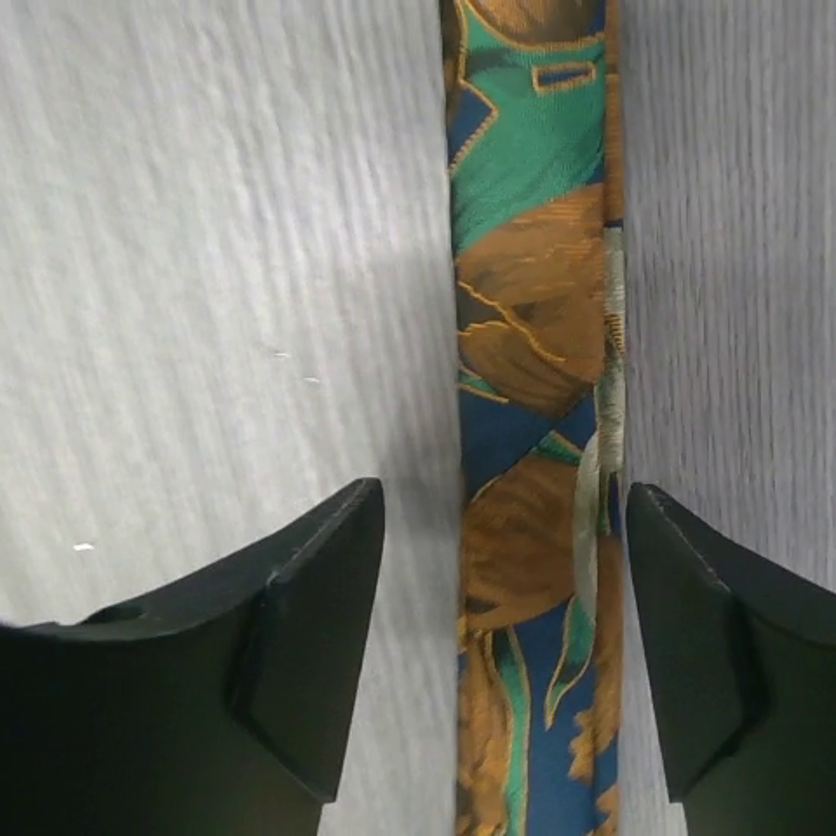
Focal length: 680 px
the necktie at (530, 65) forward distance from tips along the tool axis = 3.5 centimeters
